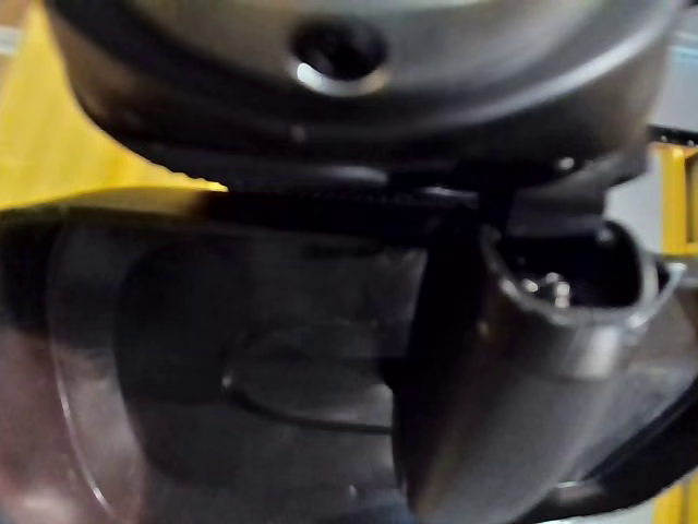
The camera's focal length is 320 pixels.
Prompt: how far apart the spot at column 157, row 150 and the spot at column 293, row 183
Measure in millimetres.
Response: 28 mm or so.

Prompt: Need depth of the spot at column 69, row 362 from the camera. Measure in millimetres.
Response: Around 118 mm.

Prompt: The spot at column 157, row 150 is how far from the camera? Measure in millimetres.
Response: 64 mm, roughly.

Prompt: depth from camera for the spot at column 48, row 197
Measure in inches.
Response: It's roughly 7.4 in from the lens.

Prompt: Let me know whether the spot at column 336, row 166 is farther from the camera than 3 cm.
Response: Yes.

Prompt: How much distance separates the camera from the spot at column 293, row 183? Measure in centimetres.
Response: 6.2 cm.

